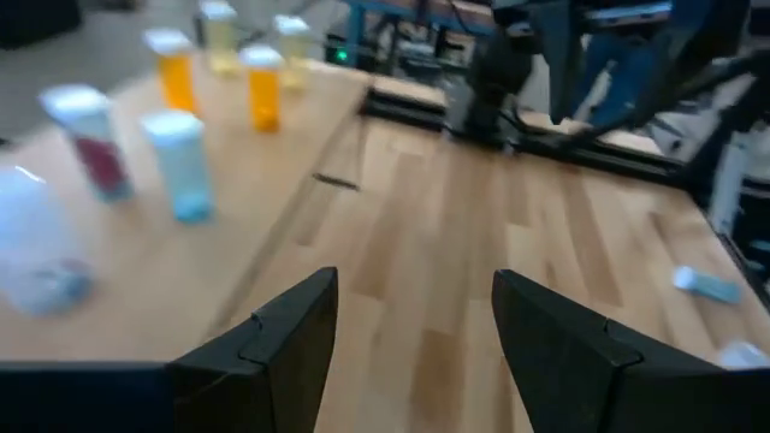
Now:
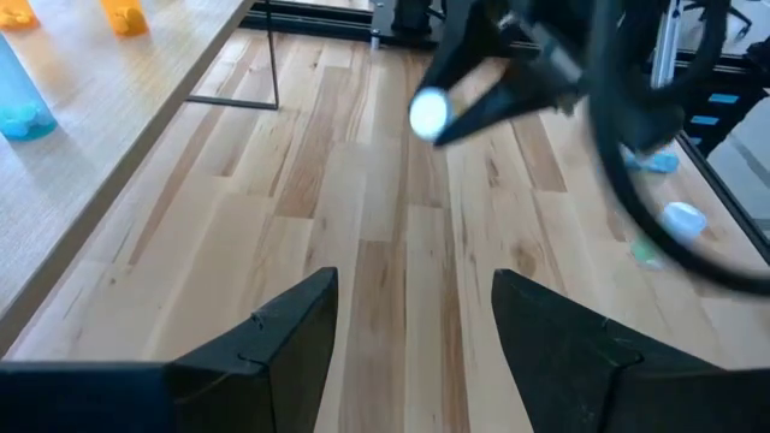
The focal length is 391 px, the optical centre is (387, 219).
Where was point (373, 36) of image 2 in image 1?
[444, 128]
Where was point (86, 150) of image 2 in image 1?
[237, 236]
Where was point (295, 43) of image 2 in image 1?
[375, 129]
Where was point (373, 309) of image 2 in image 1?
[432, 399]
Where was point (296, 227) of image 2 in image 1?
[367, 307]
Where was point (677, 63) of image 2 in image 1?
[743, 190]
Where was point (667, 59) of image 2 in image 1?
[728, 184]
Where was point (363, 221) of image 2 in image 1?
[428, 308]
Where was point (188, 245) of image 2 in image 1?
hidden
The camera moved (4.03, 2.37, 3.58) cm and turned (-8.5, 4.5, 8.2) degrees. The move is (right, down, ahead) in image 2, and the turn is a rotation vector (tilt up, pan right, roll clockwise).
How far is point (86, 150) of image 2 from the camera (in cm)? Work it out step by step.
In image 1: (237, 236)
Lens distortion: small
Without the rotation = (237, 236) rotated by (8.5, -4.5, -8.2) degrees = (201, 202)
Disparity in x = 201 − 86 = 115 px
Pixels from centre = 201 − 387 = -186 px
Depth = (focal length × move right − pixels from centre × move ahead) ÷ disparity = (391 × 4.03 − (-186) × 3.58) ÷ 115 = (1575.73 − (-665.88)) ÷ 115 = 2241.61 ÷ 115 = 19.5 cm
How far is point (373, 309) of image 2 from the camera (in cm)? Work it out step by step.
In image 1: (432, 399)
Lens distortion: small
Without the rotation = (432, 399) rotated by (8.5, -4.5, -8.2) degrees = (419, 326)
Disparity in x = 419 − 373 = 46 px
Pixels from centre = 419 − 387 = 32 px
Depth = (focal length × move right − pixels from centre × move ahead) ÷ disparity = (391 × 4.03 − 32 × 3.58) ÷ 46 = (1575.73 − 114.56) ÷ 46 = 1461.17 ÷ 46 = 31.8 cm
